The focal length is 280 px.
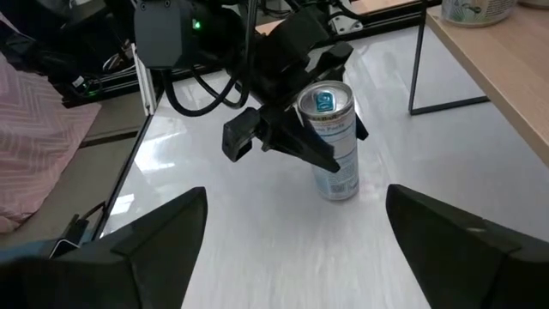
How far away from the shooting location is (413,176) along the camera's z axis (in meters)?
0.333

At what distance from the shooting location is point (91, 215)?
15.95 inches

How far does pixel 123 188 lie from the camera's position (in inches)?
17.96

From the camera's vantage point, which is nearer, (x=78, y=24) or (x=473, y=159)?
(x=473, y=159)

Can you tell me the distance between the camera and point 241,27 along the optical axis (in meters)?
0.275

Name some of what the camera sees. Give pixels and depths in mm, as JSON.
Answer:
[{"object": "slim silver soda can", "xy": [330, 142], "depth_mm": 262}]

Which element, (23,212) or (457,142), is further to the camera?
(23,212)

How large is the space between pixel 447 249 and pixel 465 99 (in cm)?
40.2

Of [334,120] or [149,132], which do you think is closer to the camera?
[334,120]

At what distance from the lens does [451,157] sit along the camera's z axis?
33.6 centimetres

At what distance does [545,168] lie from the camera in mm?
298

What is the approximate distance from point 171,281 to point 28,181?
2.187 meters

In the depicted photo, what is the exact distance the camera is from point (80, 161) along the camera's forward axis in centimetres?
191.3

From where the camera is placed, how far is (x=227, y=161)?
43.4 cm

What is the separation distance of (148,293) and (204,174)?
0.373 meters

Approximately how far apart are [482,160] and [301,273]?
24.8 centimetres

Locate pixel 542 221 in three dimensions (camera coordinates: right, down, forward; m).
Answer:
(0.261, 0.066, 0.266)

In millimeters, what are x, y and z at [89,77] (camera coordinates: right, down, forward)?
(-464, -192, 699)
